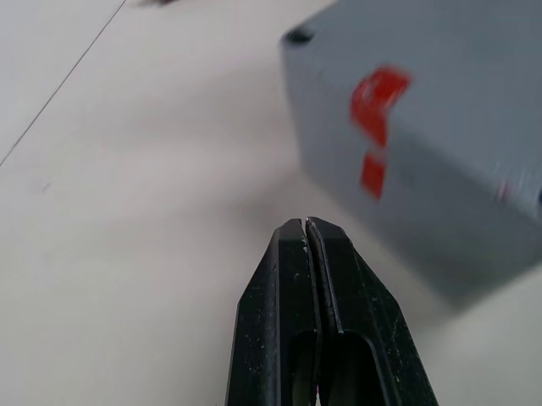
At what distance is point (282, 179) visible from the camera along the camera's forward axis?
130 mm

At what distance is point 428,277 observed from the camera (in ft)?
0.337

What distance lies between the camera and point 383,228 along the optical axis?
108 millimetres

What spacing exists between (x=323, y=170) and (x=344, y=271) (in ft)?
0.187

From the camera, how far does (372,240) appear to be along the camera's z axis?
117 millimetres

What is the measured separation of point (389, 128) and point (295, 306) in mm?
45

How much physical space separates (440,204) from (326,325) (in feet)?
0.132

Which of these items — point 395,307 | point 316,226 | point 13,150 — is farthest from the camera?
point 13,150

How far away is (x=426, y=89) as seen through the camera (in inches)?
2.91

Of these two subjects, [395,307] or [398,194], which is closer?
[395,307]

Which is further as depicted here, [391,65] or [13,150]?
[13,150]

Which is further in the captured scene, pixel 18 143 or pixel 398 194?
pixel 18 143

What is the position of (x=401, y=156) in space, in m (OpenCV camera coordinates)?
(0.030, -0.011, 0.078)

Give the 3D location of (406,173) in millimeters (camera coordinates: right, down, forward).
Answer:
(32, -7, 80)

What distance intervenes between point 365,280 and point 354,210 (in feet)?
0.176

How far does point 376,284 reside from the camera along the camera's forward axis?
2.59 inches

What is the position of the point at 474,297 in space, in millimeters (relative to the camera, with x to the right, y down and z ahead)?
(56, 26, 91)

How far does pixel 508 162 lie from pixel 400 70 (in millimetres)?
32

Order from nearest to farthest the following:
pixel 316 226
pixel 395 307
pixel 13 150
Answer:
pixel 395 307 < pixel 316 226 < pixel 13 150

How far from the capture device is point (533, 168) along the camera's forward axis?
0.061 metres

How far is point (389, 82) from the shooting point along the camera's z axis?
0.077 meters

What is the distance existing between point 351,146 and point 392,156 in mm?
14

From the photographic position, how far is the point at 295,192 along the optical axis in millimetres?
128
